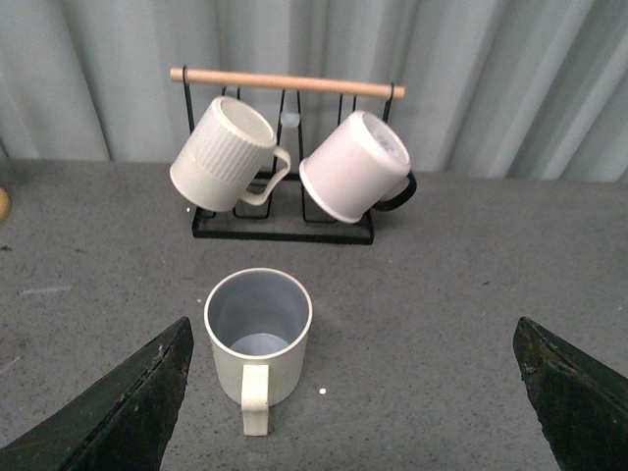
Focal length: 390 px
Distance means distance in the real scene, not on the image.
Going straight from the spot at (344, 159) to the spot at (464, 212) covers 10.3 inches.
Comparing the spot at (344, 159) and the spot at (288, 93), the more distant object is the spot at (288, 93).
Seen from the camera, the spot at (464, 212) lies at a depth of 22.4 inches.
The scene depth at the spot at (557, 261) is 20.1 inches.
